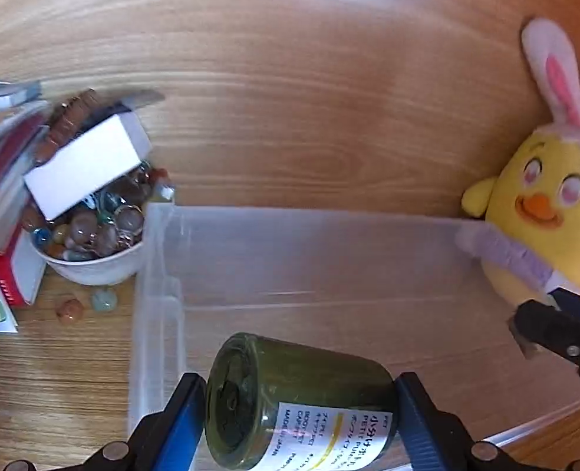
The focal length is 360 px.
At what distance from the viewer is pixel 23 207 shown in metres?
0.198

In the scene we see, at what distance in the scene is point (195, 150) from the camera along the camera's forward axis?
0.276m

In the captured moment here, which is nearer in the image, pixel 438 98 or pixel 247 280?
pixel 247 280

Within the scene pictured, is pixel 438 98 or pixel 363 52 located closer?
pixel 363 52

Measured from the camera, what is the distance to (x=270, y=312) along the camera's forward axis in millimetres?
249

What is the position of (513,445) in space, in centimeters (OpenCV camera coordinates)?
(15.9, 14.2, 18.8)

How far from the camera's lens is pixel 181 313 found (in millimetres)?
230

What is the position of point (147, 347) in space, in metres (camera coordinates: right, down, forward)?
(-0.057, 0.042, 0.129)

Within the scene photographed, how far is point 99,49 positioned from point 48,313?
190 millimetres

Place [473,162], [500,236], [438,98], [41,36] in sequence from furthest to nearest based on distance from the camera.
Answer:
[473,162] > [438,98] > [500,236] > [41,36]

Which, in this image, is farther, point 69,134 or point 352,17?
point 352,17

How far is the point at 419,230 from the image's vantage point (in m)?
0.247

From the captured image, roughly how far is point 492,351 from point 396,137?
0.657 feet

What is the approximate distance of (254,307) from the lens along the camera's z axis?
25.0 cm

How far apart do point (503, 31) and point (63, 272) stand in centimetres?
38.9

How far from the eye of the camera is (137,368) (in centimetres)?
12.0

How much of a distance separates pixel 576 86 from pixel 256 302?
1.130 feet

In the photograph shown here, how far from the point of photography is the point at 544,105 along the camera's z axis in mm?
291

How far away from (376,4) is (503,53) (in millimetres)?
130

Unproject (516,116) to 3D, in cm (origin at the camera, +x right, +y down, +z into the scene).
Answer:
(22.4, -12.9, 30.0)

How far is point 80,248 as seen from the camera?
0.633 feet

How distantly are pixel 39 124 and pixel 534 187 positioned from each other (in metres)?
0.381

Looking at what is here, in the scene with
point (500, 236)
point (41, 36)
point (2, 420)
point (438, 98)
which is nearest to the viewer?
point (2, 420)
